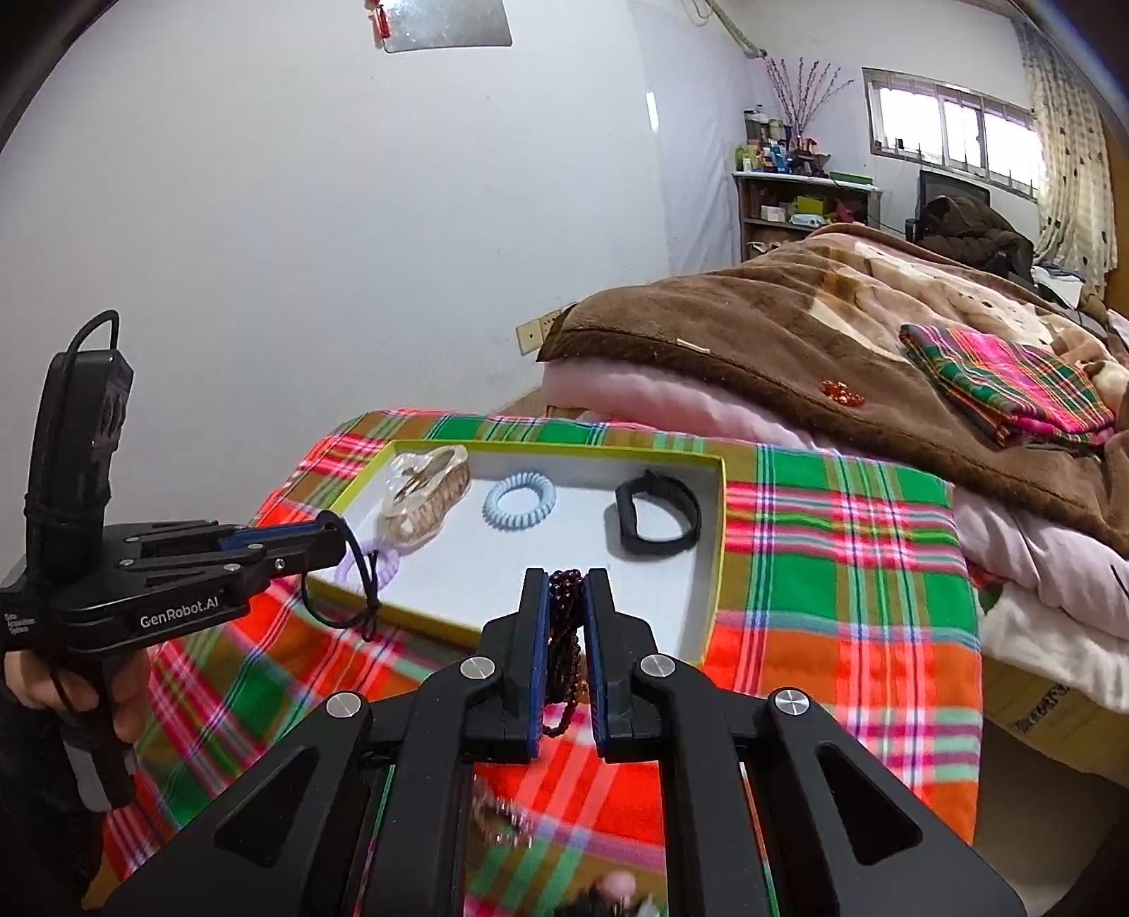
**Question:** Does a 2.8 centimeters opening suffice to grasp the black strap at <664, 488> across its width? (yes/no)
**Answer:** No.

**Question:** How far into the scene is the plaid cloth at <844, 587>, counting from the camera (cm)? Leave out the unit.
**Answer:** 21.1

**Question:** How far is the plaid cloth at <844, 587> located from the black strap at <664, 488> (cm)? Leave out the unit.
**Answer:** 13.7

